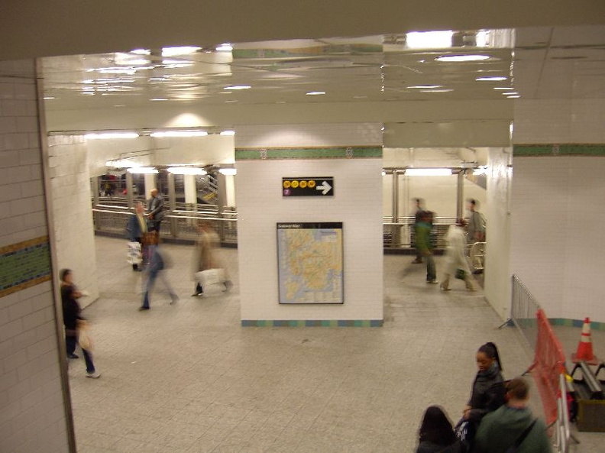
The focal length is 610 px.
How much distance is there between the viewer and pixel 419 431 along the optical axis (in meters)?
4.17

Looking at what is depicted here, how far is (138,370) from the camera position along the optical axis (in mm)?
8148

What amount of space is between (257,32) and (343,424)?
501 centimetres

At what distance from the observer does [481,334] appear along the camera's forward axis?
9.36 metres

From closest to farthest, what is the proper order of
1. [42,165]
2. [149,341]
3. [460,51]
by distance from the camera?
[460,51] < [42,165] < [149,341]

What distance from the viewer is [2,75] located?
3984mm

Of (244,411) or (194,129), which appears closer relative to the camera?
(244,411)

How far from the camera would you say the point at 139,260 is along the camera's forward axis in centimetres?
1359

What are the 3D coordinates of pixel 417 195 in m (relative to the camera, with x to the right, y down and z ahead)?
(3.09, -0.84, 16.50)

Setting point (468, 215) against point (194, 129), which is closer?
point (194, 129)

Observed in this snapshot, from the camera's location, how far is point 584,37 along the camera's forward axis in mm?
3264

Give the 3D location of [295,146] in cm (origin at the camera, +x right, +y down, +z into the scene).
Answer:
(-11, -124, 951)

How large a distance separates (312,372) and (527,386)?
411cm

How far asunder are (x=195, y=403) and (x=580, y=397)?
4.24m

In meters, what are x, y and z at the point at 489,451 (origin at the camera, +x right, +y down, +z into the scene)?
(1.33, 1.60, 4.35)

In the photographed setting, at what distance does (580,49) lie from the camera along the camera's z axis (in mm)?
3803

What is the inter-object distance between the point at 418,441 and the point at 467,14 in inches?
119

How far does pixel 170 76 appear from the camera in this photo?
5090mm

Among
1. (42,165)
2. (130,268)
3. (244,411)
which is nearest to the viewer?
(42,165)

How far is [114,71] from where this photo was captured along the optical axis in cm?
461

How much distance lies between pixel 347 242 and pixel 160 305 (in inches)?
150

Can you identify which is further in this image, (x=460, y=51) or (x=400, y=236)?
(x=400, y=236)

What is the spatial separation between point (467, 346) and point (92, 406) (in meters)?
5.13
